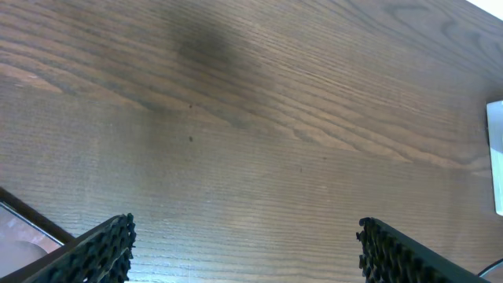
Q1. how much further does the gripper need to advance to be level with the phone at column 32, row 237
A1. 8.0 centimetres in the pointing direction.

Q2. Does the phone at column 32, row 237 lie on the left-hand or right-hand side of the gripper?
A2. Left, no doubt.

